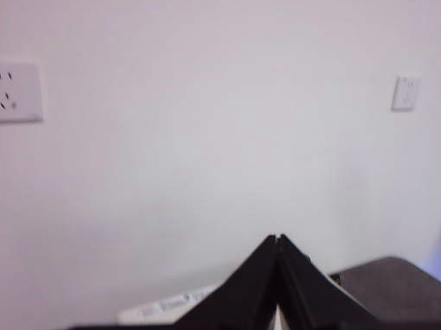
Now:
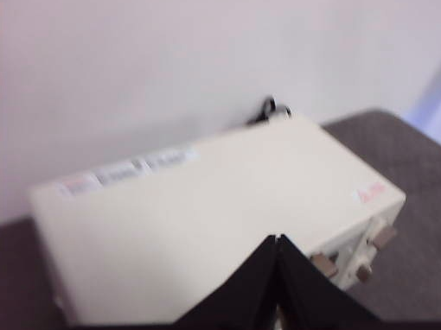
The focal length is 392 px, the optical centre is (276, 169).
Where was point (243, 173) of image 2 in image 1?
hidden
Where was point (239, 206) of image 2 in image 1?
hidden
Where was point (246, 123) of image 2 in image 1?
hidden
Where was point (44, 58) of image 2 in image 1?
[135, 227]
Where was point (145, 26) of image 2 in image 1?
[200, 203]
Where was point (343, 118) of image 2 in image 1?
[361, 265]
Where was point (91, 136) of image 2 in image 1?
[157, 280]
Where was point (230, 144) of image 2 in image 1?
hidden
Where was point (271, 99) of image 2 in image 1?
hidden
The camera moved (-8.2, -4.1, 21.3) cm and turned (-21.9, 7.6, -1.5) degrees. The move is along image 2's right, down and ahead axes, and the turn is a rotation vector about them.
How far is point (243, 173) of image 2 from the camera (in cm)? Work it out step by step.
Same point in image 1: hidden, so can't triangulate
Depth by eye ≈ 45.7 cm
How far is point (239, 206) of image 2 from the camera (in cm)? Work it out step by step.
Same point in image 1: hidden, so can't triangulate
Depth by eye ≈ 41.6 cm
